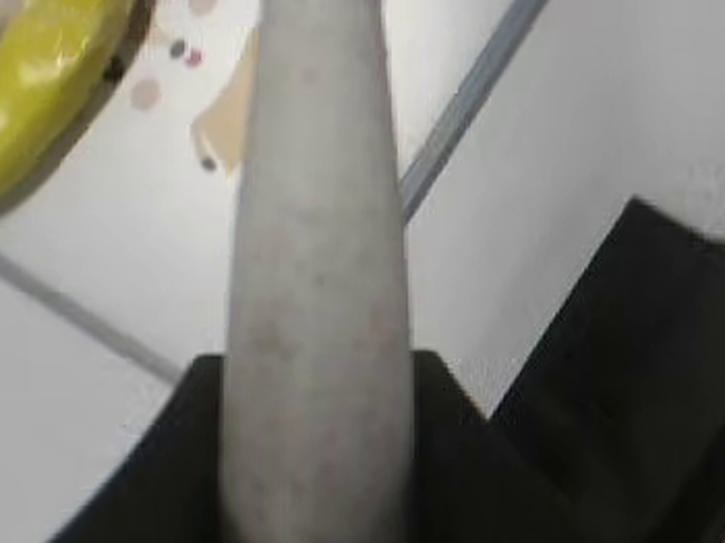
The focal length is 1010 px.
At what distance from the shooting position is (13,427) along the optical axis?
1.319 ft

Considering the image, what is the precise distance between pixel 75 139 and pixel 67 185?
0.02 metres

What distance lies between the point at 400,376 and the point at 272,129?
0.03 metres

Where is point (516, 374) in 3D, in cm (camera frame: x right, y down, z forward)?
(5.6, 3.7, 37.5)

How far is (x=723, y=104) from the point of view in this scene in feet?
1.18

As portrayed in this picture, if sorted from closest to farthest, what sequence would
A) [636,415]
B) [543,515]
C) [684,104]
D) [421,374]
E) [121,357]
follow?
[543,515] < [421,374] < [636,415] < [684,104] < [121,357]

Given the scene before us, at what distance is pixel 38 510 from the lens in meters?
0.40

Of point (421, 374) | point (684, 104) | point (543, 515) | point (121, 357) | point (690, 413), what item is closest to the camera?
point (543, 515)

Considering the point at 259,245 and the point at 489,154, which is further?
the point at 489,154

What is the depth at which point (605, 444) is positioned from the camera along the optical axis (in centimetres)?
30.3

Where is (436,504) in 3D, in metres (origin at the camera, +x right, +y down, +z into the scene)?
(0.006, 0.020, 0.087)

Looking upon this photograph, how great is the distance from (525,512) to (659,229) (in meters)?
0.29

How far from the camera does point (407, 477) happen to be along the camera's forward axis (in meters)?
0.10

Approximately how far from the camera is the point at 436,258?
0.38 m

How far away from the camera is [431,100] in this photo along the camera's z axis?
364 millimetres

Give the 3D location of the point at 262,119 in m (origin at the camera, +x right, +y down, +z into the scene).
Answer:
(-0.011, -0.016, 0.108)

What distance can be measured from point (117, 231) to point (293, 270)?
11.83 inches

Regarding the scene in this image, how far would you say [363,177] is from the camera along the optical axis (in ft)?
0.34

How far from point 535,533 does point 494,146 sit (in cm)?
29.9

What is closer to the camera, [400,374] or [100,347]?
[400,374]

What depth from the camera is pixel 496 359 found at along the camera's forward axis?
1.231ft

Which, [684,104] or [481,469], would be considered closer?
[481,469]

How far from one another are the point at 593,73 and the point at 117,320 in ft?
0.65
